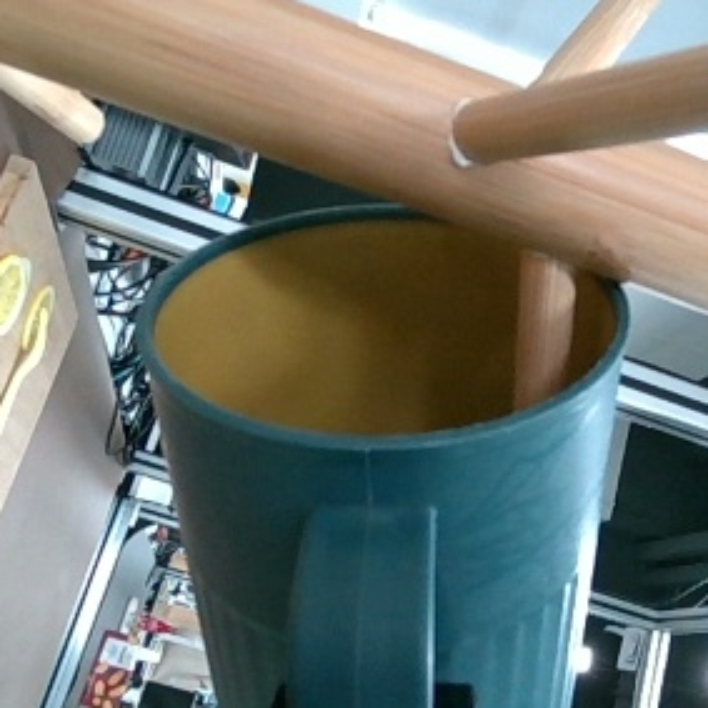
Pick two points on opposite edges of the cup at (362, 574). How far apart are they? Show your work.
Real span: about 6.5 cm
Opposite edges: (201, 610), (597, 524)
Apparent span = sqrt((597 - 201)^2 + (610 - 524)^2) = 405 px
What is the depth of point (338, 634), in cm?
11.4
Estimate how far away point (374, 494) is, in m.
0.125
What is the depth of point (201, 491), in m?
0.139
